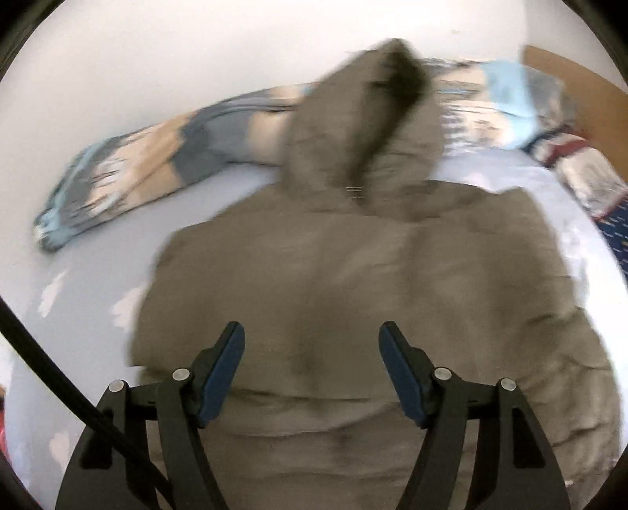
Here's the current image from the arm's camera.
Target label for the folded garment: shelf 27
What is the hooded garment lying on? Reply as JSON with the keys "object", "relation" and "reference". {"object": "hooded garment", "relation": "on", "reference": "bed"}
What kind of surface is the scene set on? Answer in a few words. A bed with a light sheet
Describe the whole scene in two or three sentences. An olive-brown hooded garment is spread out on a bed with a pale sheet. Patterned fabric in blue, grey and beige lies along the far side, near a white wall. Two black gripper fingers with blue pads reach in from the bottom of the view.
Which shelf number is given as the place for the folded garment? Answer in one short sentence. The folded garment should go on shelf 27.
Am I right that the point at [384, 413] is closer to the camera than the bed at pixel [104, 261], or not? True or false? true
